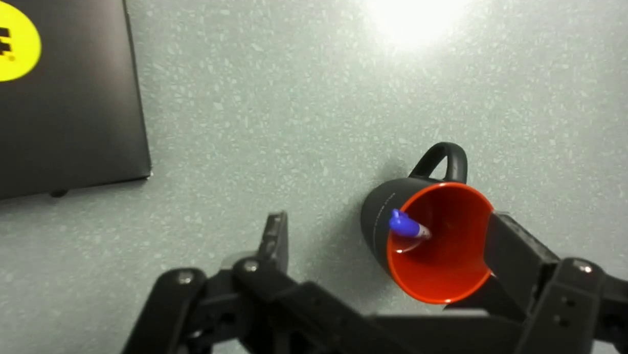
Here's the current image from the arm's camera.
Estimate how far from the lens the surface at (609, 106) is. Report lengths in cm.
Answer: 38.2 cm.
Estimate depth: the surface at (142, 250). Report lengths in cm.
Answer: 30.7 cm.
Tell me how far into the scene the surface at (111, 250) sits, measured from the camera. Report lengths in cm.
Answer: 30.2 cm.
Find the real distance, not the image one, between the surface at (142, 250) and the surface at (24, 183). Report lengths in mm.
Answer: 96 mm.
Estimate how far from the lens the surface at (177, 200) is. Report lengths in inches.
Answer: 12.1 in.
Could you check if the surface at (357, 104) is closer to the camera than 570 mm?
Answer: Yes.
